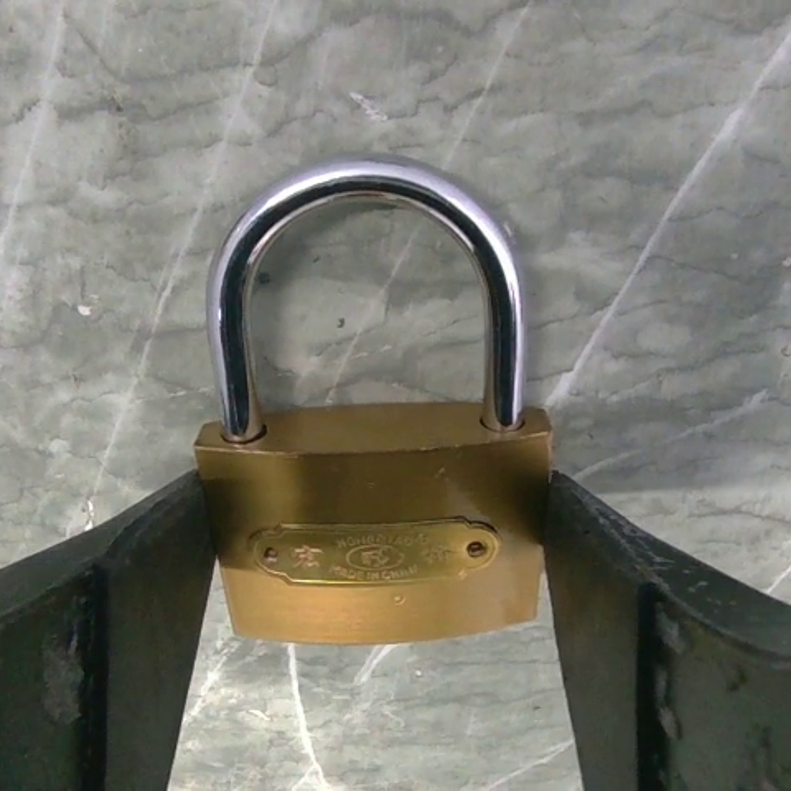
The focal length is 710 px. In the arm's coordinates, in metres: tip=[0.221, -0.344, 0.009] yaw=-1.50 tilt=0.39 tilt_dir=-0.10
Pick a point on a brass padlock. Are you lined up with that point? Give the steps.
Brass padlock: pixel (373, 528)
Going straight down, the gripper lands at: (381, 483)
Offset right in the image ≈ -0.002 m
Offset up in the image ≈ 0.001 m
Image right, in the arm's axes = (cos(yaw), sin(yaw)) = (cos(-1.50), sin(-1.50)) = (0.071, -0.997)
Image up, in the arm's axes = (-sin(yaw), cos(yaw)) = (0.997, 0.071)
Move = offset right · image right + offset up · image up = -0.002 · (0.071, -0.997) + 0.001 · (0.997, 0.071) = (0.001, 0.002) m
Goal = tip + move = (0.221, -0.344) + (0.001, 0.002) = (0.222, -0.342) m
Length of the move = √(0.001² + 0.002²) = 0.002 m
Lined up (within 0.02 m)? 0.002 < 0.02, so yes
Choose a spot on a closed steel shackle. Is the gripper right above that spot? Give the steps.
Closed steel shackle: pixel (365, 183)
Going straight down, the gripper lands at: (381, 483)
Offset right in the image ≈ -0.002 m
Offset up in the image ≈ 0.061 m
Image right, in the arm's axes = (cos(yaw), sin(yaw)) = (cos(-1.50), sin(-1.50)) = (0.071, -0.997)
Image up, in the arm's axes = (-sin(yaw), cos(yaw)) = (0.997, 0.071)
Move = offset right · image right + offset up · image up = -0.002 · (0.071, -0.997) + 0.061 · (0.997, 0.071) = (0.061, 0.006) m
Goal = tip + move = (0.221, -0.344) + (0.061, 0.006) = (0.282, -0.338) m
Length of the move = √(0.061² + 0.006²) = 0.061 m
Lined up (within 0.02 m)? 0.061 ≥ 0.02, so no
